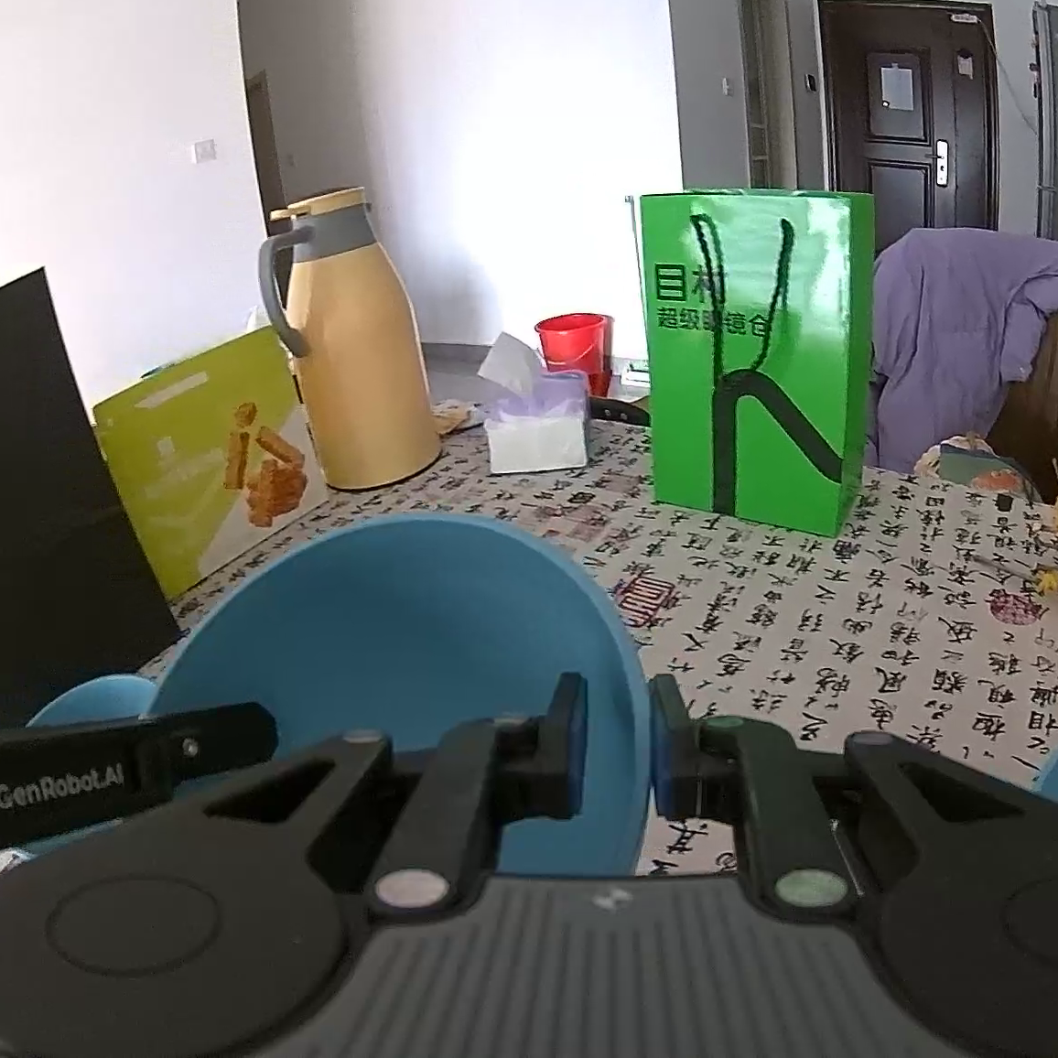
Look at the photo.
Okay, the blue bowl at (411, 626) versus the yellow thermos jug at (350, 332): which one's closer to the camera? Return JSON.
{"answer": "blue bowl"}
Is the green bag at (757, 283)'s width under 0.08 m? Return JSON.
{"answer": false}
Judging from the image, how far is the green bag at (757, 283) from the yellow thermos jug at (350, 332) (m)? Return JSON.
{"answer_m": 0.40}
